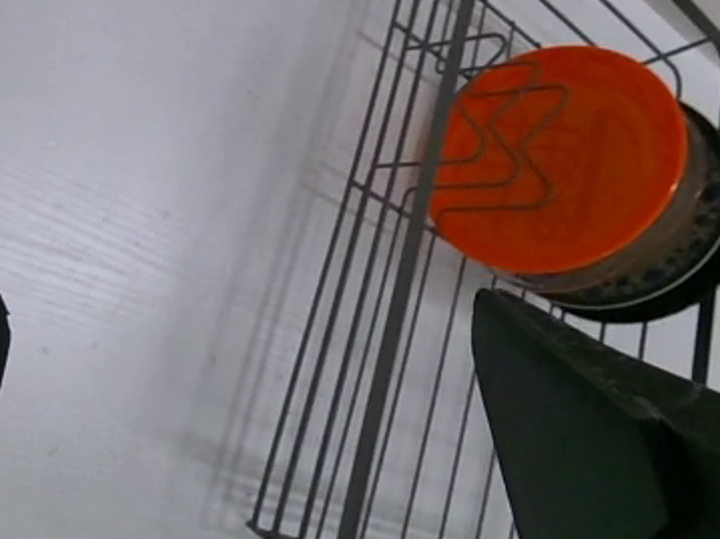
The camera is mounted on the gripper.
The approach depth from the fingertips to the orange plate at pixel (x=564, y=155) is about 23.6 centimetres.
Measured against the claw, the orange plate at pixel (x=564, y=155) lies right.
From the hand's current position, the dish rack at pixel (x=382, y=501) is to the right.
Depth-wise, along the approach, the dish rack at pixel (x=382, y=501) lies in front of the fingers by 8.0 centimetres.
